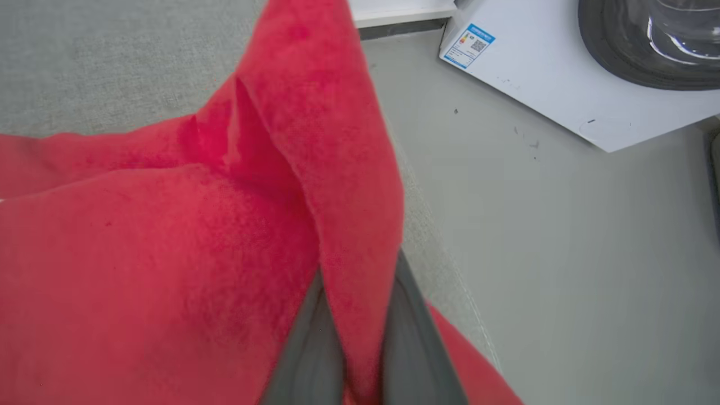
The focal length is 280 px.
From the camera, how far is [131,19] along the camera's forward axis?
162 mm

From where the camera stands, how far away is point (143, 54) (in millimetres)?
157

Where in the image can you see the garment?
(169, 253)

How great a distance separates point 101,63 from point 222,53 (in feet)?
0.216

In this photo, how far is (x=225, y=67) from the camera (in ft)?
0.564

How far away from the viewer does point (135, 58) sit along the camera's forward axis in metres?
0.155

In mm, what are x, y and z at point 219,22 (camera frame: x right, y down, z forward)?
(-95, -121, 183)

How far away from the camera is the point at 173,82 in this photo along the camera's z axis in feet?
0.519

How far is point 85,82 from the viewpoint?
14.2 centimetres

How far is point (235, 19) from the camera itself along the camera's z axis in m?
0.189

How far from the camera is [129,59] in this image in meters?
0.154

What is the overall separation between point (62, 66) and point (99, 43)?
23mm

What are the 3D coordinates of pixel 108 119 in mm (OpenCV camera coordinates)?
(-132, -42, 140)
